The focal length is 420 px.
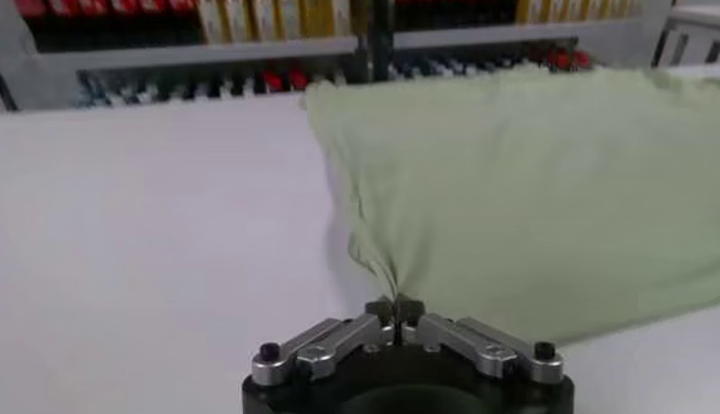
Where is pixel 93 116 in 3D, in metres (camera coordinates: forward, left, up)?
(0.519, 0.331, 0.113)

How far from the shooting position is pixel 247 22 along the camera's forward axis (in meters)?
1.160

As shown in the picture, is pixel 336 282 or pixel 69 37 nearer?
pixel 336 282

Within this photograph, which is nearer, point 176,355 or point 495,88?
point 176,355

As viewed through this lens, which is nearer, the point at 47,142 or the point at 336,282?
the point at 336,282

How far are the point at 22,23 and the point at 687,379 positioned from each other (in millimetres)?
1478

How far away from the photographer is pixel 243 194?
367 mm

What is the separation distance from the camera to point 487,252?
0.290m

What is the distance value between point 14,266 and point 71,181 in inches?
4.69

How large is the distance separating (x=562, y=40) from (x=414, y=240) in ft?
5.305

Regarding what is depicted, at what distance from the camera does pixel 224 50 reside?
1.158 m

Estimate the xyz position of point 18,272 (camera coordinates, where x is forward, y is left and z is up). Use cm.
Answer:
(28.8, 23.5, -4.5)

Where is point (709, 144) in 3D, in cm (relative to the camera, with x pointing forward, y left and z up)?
(42.4, -36.7, 6.6)

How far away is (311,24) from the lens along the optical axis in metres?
1.203

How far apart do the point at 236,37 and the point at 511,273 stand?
113.1 centimetres

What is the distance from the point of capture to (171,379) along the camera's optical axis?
0.218m

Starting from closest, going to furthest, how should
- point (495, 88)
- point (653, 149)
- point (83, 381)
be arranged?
point (83, 381)
point (653, 149)
point (495, 88)

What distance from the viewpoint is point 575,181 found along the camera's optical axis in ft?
1.201

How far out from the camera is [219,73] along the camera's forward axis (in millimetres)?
1404

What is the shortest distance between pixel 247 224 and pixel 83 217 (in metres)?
0.137

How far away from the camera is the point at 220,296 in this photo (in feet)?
0.875

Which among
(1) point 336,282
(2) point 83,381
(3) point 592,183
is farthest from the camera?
(3) point 592,183
